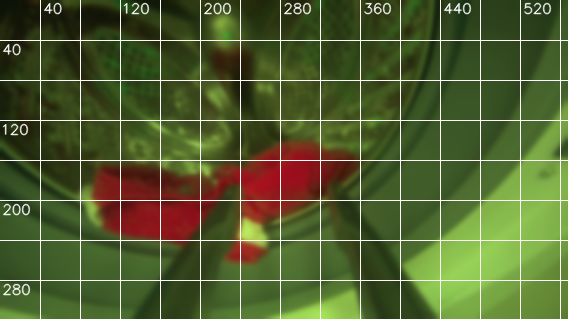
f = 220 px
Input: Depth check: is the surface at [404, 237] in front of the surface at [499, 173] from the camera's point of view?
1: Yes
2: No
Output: 2
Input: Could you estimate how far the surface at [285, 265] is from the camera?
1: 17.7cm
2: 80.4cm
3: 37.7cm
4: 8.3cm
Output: 1
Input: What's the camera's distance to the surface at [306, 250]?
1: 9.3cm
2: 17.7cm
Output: 2
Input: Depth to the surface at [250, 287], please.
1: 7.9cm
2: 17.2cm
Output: 2
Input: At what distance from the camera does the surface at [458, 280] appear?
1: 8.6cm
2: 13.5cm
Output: 2
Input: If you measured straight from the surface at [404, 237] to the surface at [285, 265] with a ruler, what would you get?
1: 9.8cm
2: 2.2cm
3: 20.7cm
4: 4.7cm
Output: 1
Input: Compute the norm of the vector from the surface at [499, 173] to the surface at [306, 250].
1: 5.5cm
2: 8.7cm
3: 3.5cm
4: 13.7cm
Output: 4
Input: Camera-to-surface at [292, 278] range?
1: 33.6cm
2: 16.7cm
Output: 2
